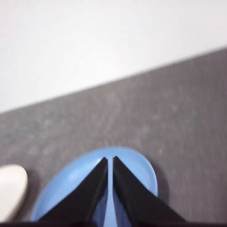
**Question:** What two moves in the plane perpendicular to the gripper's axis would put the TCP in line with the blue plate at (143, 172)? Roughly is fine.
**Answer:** 5 centimeters to the right and 14 centimeters down should do it.

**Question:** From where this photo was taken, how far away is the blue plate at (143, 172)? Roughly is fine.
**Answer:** Roughly 34 centimeters from the viewpoint.

